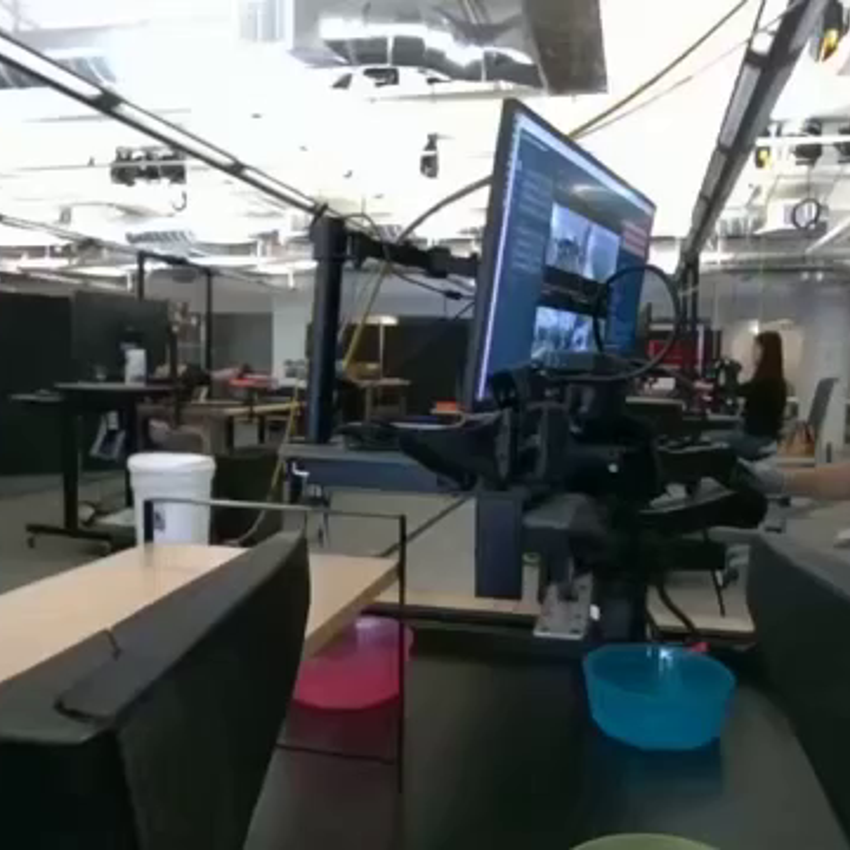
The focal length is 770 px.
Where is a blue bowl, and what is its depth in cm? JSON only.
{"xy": [636, 716], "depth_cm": 57.4}
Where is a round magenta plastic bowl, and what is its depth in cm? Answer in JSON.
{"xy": [348, 676], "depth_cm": 64.4}
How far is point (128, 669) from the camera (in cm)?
6.7
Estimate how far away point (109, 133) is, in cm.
476.8
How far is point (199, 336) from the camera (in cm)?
472.3
